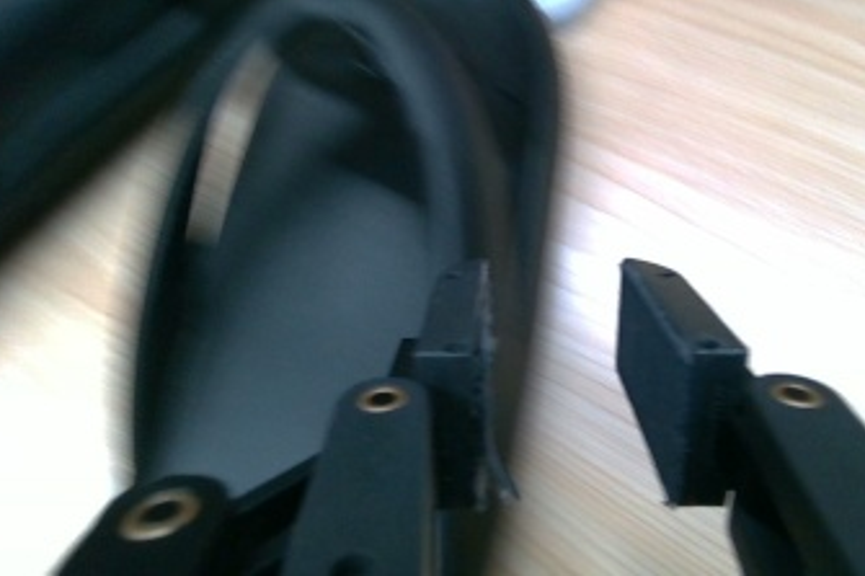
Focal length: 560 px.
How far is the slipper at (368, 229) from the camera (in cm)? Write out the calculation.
Real span ≈ 13.9 cm
Endpoints: (169, 203), (541, 252)
Span in the image = √((541 − 169)² + (252 − 203)²) = 375 px
Distance from the camera = focal length × real span ÷ span in the image = 560 × 13.9 ÷ 375 = 20.8 cm
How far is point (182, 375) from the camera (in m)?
0.178
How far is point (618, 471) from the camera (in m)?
0.158
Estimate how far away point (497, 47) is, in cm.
21.8
